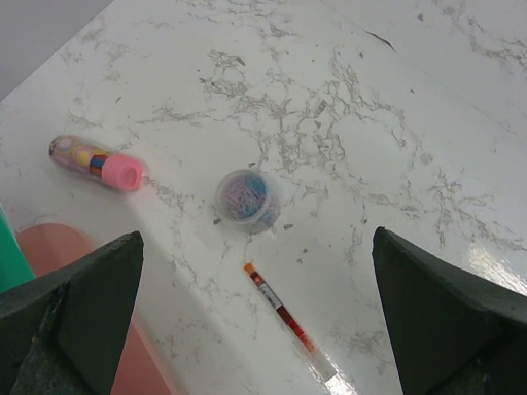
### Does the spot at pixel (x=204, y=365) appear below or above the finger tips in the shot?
Below

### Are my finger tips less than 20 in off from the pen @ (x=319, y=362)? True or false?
True

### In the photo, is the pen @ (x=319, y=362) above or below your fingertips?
Below

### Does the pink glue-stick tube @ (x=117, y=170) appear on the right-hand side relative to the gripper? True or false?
False

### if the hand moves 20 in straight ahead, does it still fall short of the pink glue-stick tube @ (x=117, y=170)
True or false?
False

